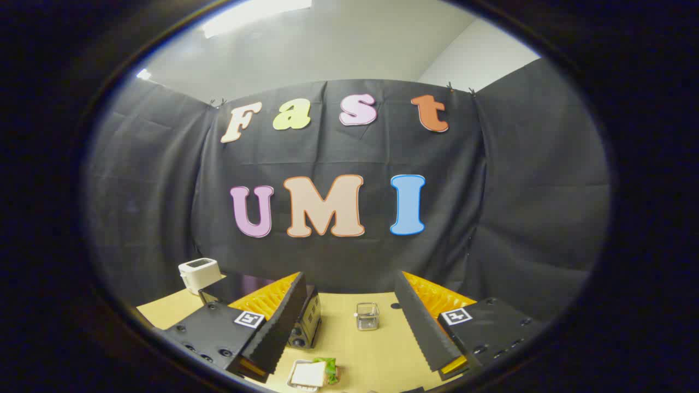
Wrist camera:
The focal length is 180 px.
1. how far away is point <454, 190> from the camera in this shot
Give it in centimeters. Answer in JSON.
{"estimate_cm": 75.9}
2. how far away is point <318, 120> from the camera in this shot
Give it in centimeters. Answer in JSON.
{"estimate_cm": 81.2}
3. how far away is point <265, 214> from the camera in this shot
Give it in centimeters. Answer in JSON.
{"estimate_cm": 82.1}
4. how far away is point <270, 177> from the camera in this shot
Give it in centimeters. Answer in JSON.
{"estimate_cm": 82.0}
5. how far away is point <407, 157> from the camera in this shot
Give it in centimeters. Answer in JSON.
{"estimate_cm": 78.2}
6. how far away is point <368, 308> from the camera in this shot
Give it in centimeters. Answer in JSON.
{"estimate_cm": 53.6}
